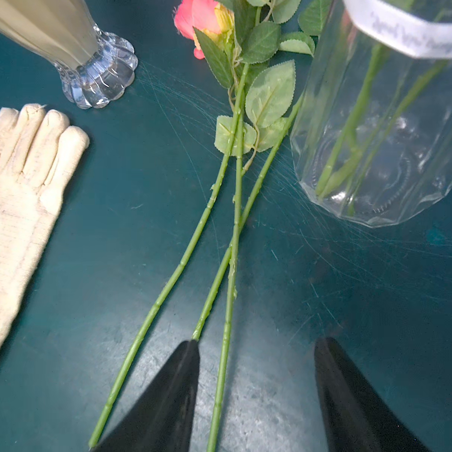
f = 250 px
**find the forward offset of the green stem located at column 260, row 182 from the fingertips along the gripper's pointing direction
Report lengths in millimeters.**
About 154 mm, forward only.

